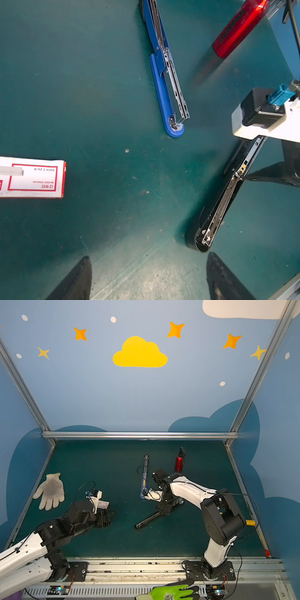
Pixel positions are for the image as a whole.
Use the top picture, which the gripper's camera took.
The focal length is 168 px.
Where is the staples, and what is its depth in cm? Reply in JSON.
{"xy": [21, 177], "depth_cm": 17.0}
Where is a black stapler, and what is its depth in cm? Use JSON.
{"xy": [220, 205], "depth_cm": 24.7}
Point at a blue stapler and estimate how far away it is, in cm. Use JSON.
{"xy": [166, 95], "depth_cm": 27.9}
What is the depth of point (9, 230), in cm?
16.4
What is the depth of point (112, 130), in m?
0.238
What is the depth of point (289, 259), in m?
0.313
